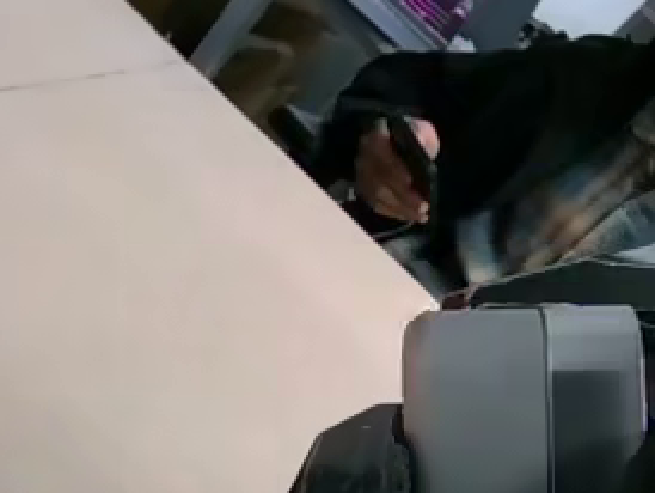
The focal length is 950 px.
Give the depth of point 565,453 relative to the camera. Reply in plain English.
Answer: From where the picture was taken, point 565,453 is about 0.085 metres away.
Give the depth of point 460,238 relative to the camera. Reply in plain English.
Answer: From where the picture was taken, point 460,238 is about 1.010 metres away.
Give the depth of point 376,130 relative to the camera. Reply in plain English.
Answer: From where the picture was taken, point 376,130 is about 0.938 metres away.
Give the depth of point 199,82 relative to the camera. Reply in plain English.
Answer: From where the picture was taken, point 199,82 is about 0.670 metres away.
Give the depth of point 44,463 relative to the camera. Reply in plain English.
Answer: From where the picture was taken, point 44,463 is about 0.296 metres away.
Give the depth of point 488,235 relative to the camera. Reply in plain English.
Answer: From where the picture was taken, point 488,235 is about 1.004 metres away.
